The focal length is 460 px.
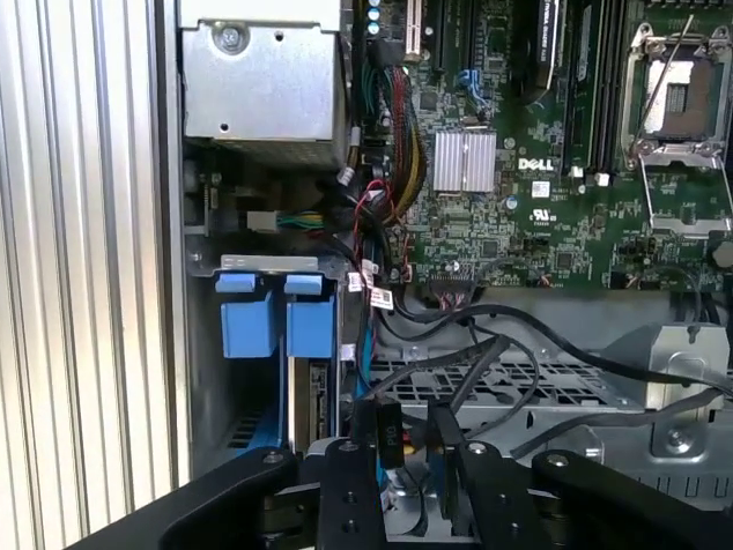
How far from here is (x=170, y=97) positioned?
185 millimetres

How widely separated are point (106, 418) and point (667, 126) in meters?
0.495

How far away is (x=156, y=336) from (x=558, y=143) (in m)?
0.345

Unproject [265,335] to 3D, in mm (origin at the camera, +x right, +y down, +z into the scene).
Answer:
(-47, 28, 214)

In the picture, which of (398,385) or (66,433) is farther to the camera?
(66,433)

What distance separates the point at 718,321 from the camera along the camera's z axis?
0.360 metres

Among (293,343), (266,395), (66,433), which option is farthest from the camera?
(66,433)

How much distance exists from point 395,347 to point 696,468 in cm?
21.5

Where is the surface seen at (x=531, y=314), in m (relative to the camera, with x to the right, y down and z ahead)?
(0.133, 0.032, 0.368)

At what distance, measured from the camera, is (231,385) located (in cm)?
28.3

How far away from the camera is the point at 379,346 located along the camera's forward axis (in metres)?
0.370

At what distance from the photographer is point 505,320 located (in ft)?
1.218

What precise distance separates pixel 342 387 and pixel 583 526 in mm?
180

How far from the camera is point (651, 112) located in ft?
1.109

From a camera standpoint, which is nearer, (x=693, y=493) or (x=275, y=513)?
(x=275, y=513)

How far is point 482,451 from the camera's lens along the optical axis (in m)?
0.106

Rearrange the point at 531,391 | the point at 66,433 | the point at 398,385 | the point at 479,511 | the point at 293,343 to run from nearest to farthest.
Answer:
the point at 479,511 → the point at 293,343 → the point at 531,391 → the point at 398,385 → the point at 66,433

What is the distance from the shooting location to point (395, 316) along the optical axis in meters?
0.365

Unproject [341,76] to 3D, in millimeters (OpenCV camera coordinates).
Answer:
(-11, -89, 205)

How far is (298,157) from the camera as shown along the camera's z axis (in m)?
0.252

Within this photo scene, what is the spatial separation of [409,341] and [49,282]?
0.951 feet

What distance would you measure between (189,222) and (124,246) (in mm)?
181

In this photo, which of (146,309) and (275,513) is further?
(146,309)
